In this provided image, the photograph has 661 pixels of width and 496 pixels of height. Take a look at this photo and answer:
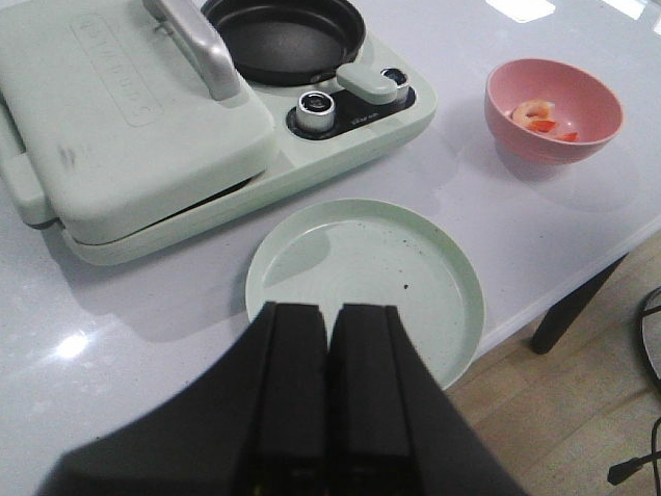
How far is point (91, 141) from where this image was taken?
35.7 cm

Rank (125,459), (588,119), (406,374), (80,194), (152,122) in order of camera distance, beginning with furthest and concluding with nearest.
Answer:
(588,119) > (152,122) > (80,194) > (406,374) > (125,459)

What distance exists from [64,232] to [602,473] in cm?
122.1

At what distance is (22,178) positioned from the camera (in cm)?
35.2

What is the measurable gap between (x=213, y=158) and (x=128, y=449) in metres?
0.312

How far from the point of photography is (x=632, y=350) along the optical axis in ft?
4.374

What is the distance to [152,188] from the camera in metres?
0.345

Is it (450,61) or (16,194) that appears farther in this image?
(450,61)

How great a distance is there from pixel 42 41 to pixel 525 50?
0.550 m

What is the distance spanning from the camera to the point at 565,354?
1.310 meters

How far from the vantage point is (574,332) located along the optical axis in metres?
1.350

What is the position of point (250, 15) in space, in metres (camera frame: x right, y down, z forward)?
(-0.086, -0.252, 0.544)

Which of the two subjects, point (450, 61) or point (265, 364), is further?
point (450, 61)

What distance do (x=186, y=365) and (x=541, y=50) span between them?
1.908ft

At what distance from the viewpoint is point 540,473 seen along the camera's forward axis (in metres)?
1.137

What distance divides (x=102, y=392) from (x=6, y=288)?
12.0 cm

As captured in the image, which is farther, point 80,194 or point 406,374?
point 80,194

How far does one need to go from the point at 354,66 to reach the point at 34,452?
376 mm

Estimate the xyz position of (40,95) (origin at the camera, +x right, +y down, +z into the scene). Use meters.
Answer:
(-0.216, -0.114, 0.379)

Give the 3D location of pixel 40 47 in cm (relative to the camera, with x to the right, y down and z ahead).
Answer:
(-23.2, -16.1, 40.5)

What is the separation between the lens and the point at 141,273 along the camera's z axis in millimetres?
413

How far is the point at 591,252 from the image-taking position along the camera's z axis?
46.5 cm

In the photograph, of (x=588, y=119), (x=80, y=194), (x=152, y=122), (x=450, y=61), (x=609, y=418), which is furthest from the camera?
(x=609, y=418)
